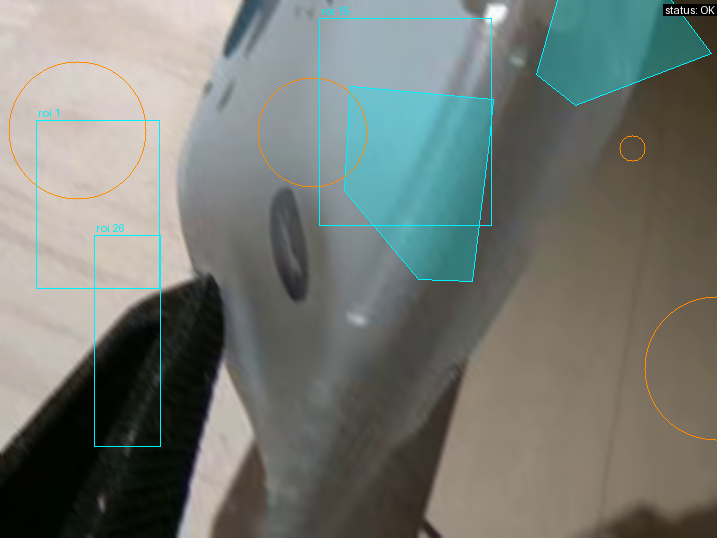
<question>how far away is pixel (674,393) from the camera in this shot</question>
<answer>45.0 inches</answer>
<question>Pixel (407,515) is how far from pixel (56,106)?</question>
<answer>5.3 inches</answer>
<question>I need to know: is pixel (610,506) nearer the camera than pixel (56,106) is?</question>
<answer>No</answer>
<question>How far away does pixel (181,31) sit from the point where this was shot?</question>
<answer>12.1 inches</answer>
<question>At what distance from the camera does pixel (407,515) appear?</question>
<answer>9.2 inches</answer>
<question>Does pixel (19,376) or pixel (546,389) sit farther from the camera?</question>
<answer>Pixel (546,389)</answer>
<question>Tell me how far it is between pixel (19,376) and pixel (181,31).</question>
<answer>4.5 inches</answer>
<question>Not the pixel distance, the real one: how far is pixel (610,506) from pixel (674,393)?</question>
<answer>6.4 inches</answer>
